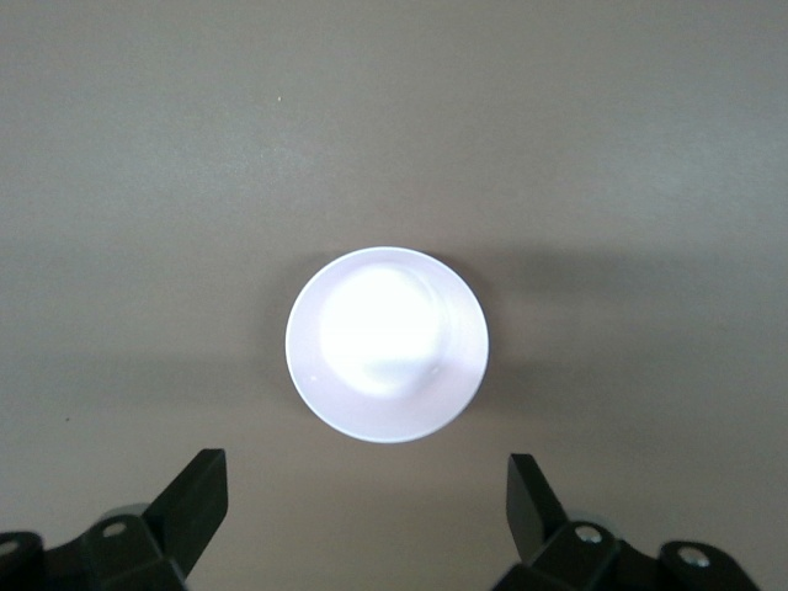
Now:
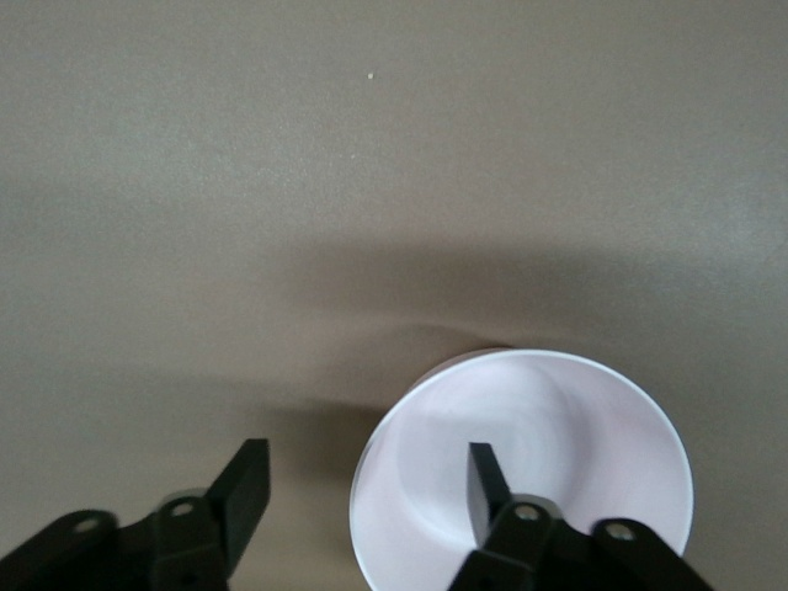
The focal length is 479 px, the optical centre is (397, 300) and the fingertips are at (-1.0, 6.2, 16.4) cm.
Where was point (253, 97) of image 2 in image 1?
[210, 120]
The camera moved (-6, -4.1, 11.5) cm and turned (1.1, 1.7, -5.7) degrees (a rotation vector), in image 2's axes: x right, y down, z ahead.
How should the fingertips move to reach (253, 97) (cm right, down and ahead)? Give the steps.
Same point in image 1: (210, 120)
Lens distortion: small
Without the rotation = (210, 120) rotated by (-1.1, -1.7, 5.7) degrees = (213, 110)
Disparity in x = 213 - 253 = -40 px
Pixels from centre = 213 - 397 = -184 px
Depth = (focal length · move right - pixels from centre · move ahead) / disparity = (479 · (-6) - (-184) · 11.5) / (-40) = (-2874 - (-2116)) / (-40) = -758 / (-40) = 18.9 cm
Right of the camera = (x - centre x) · depth / focal length = (253 - 397) · 18.9 / 479 = -5.7 cm
Down from the camera = (y - centre y) · depth / focal length = (97 - 300) · 18.9 / 479 = -8.0 cm
Offset = (right, down, depth) - fingertips = (-5.7, -8.0, 18.9) - (-1.0, 6.2, 16.4) = (-4.7, -14.2, 2.5) cm
Would closing now pinch that exact spot? no
